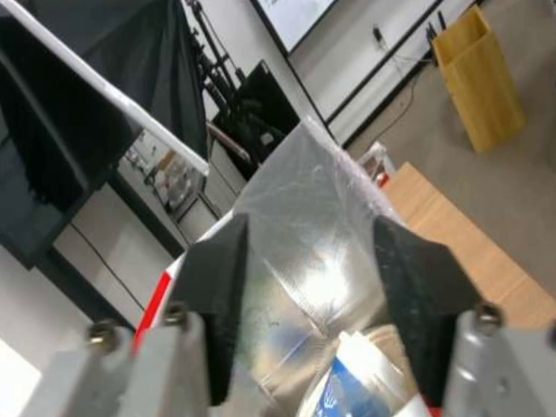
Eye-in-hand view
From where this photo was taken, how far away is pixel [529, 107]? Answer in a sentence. From the viewpoint of this photo, pixel [529, 107] is 1.74 m away.
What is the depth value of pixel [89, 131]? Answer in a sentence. The scene depth at pixel [89, 131] is 1.12 m.
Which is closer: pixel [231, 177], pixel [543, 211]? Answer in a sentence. Between pixel [231, 177] and pixel [543, 211], the lens is nearest to pixel [543, 211].
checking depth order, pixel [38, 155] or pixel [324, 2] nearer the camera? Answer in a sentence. For pixel [38, 155] versus pixel [324, 2], closer to the camera is pixel [38, 155].
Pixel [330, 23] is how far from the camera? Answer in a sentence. Pixel [330, 23] has a depth from the camera of 2.59 m.
